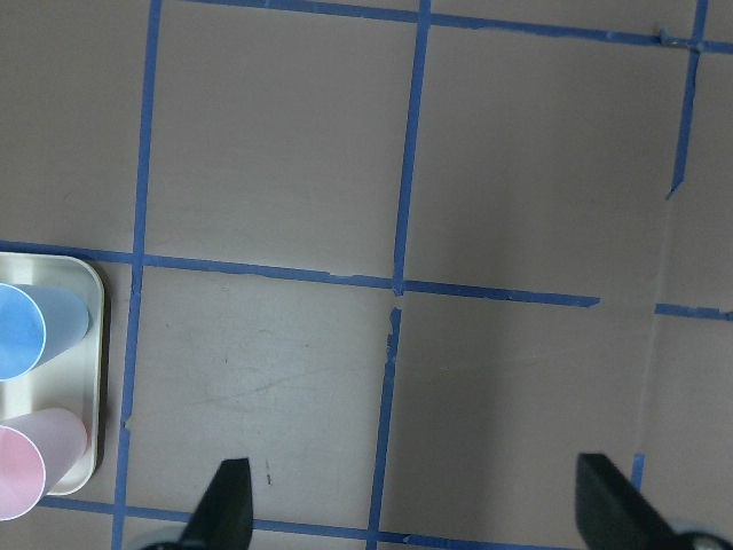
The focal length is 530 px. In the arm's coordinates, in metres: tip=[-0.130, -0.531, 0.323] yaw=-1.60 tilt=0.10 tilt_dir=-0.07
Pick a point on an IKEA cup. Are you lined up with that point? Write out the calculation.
IKEA cup: pixel (44, 320)
Spot straight below the gripper: (385, 334)
Error right in the picture ≈ -0.263 m
Error up in the picture ≈ 0.024 m
Picture right, in the arm's axes = (cos(yaw), sin(yaw)) = (cos(-1.60), sin(-1.60)) = (-0.029, -1.000)
Picture up, in the arm's axes = (-sin(yaw), cos(yaw)) = (1.000, -0.029)
Move = error right · picture right + error up · picture up = -0.263 · (-0.029, -1.000) + 0.024 · (1.000, -0.029) = (0.032, 0.262) m
Goal = tip + move = (-0.130, -0.531) + (0.032, 0.262) = (-0.098, -0.269) m
Distance to move = √(0.032² + 0.262²) = 0.264 m
Lined up (within 0.02 m)? 0.264 ≥ 0.02, so no
